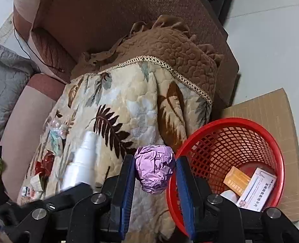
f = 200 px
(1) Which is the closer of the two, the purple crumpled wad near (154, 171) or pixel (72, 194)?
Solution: The purple crumpled wad near (154, 171).
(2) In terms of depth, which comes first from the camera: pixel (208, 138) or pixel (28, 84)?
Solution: Pixel (208, 138).
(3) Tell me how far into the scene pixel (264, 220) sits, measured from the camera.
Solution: Around 6.6 centimetres.
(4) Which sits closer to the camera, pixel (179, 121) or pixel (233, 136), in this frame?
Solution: Pixel (233, 136).
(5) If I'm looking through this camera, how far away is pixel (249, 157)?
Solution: Around 39.8 centimetres.
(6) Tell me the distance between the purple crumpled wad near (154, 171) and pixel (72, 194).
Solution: Around 7.8 centimetres.
